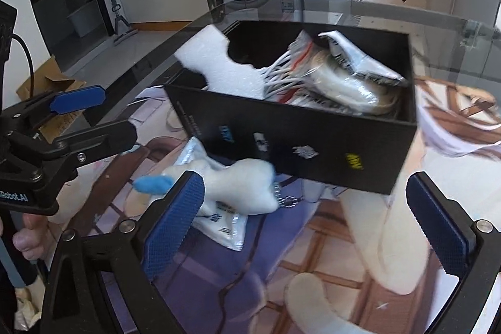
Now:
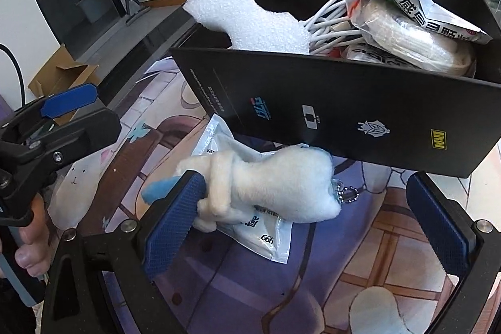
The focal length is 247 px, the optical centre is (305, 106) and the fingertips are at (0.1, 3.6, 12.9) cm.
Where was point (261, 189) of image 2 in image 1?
[224, 191]
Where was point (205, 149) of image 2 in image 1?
[184, 162]
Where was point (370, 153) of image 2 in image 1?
[307, 171]
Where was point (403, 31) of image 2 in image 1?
[335, 79]
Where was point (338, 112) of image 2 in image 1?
[281, 139]
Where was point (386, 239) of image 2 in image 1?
[316, 236]
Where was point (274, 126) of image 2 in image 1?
[235, 147]
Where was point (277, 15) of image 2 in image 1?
[242, 66]
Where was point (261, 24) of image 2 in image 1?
[230, 72]
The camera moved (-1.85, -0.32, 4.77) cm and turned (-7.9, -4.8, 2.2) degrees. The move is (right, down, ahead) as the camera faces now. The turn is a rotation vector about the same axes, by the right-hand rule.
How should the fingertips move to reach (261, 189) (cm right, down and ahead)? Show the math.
Match in image 1: (224, 191)
Lens distortion: too large to triangulate
Estimated depth ≈ 10.5 cm
Right of the camera ≈ -2.0 cm
Down from the camera ≈ 3.7 cm
Offset = (right, down, depth) - fingertips = (-2.0, 3.7, 10.5) - (0.1, 3.6, 12.9) = (-2.1, 0.1, -2.4) cm
Between the fingers? maybe
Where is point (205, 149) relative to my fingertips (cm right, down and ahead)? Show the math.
Match in image 1: (184, 162)
Lens distortion: too large to triangulate
Estimated depth ≈ 14.3 cm
Right of the camera ≈ -6.3 cm
Down from the camera ≈ 2.7 cm
Offset = (right, down, depth) - fingertips = (-6.3, 2.7, 14.3) - (0.1, 3.6, 12.9) = (-6.4, -0.9, 1.4) cm
Between the fingers? no
